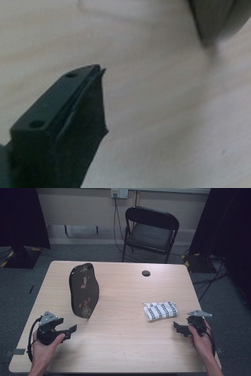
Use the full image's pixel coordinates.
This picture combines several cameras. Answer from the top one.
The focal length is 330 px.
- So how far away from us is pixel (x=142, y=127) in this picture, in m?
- 0.173 metres, roughly.
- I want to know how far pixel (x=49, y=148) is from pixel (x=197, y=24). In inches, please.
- Somewhere around 6.0 inches.
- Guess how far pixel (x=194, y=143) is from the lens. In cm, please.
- Maybe 16.7 centimetres.
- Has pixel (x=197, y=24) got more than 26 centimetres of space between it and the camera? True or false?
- False
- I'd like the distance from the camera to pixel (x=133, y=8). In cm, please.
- That's 21.8 centimetres.
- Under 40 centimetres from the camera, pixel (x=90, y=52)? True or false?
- True
